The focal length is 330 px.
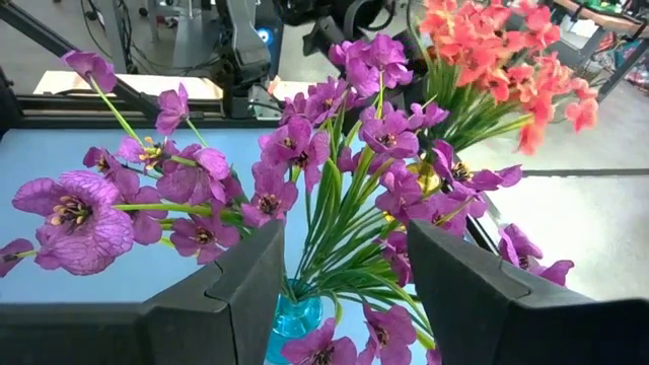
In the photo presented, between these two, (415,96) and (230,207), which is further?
(415,96)

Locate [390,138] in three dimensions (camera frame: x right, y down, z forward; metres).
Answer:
(0.040, -0.024, 0.194)

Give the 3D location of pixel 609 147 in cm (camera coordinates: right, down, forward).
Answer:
(242.8, -26.6, 275.7)

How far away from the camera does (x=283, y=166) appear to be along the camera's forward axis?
16.3 cm

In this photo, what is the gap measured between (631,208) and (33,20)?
3085 millimetres

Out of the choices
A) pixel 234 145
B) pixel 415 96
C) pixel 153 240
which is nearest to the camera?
pixel 153 240

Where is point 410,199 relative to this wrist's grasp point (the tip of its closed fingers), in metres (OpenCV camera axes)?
(0.033, -0.008, 0.056)

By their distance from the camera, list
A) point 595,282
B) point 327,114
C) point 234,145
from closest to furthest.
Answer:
point 327,114
point 234,145
point 595,282

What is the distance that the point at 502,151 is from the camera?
94.45 inches

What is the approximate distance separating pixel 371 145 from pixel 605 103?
440.2 centimetres

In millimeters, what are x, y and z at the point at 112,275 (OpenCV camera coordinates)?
(-257, 117, 398)

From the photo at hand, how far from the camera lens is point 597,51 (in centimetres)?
273.6

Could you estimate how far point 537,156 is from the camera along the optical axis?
2.439 meters

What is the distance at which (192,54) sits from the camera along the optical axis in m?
2.038

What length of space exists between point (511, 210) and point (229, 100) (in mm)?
1901

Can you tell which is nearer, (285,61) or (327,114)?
(327,114)

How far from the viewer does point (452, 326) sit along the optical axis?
0.079 metres

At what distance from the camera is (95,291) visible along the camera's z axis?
38.2 centimetres

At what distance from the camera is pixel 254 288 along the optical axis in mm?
72

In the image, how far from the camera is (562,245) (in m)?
1.836

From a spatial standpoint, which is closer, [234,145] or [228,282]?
[228,282]

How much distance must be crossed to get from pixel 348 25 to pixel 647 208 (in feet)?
9.597

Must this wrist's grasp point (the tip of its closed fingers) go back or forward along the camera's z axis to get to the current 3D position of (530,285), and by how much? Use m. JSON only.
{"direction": "back", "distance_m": 0.046}

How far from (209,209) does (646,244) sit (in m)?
2.753

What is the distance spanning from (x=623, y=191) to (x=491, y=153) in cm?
99.3

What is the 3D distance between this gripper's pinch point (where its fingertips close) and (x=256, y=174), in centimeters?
7.4

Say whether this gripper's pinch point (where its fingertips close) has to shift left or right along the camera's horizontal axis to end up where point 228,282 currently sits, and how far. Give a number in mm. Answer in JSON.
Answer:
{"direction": "left", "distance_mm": 29}
